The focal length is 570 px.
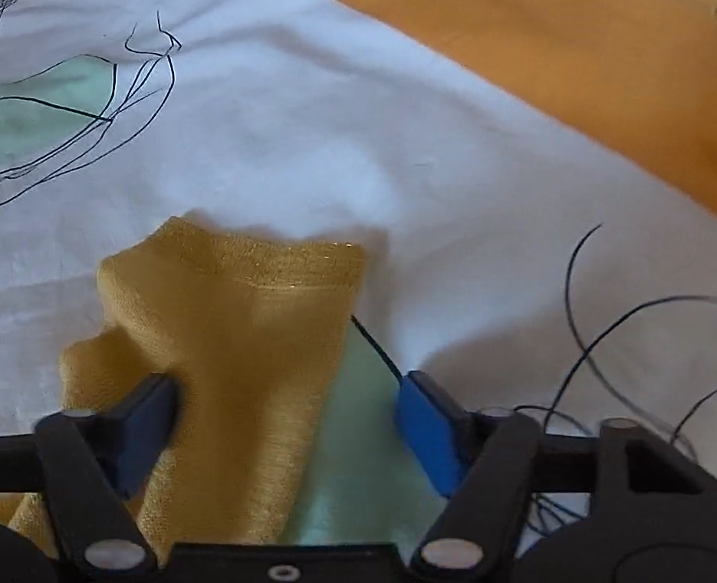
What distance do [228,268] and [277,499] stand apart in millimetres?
75

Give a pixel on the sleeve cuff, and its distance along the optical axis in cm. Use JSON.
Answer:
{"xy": [250, 304], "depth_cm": 16.1}

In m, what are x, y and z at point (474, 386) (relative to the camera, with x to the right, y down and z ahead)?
(0.028, 0.023, 0.137)

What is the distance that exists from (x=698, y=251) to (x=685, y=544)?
116 mm

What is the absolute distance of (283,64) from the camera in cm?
24.4

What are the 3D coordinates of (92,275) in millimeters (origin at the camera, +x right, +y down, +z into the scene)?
(-94, -5, 188)

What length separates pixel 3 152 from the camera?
0.823 feet

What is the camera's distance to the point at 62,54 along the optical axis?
1.030ft

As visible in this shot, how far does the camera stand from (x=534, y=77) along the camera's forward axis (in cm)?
20.3

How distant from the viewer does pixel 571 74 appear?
19.7 cm

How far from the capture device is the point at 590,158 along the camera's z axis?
178 millimetres

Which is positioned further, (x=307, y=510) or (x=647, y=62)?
(x=647, y=62)

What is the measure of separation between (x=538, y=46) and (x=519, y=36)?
1.1 cm

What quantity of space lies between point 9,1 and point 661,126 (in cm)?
51.7

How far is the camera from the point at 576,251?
0.156 meters

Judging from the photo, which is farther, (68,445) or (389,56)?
(389,56)

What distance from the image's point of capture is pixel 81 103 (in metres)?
0.269
